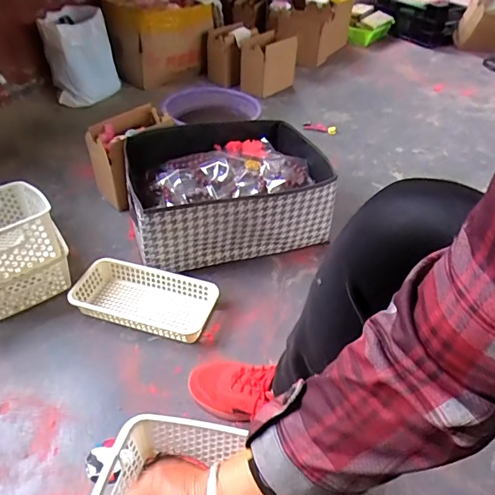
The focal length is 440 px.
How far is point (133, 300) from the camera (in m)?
0.83
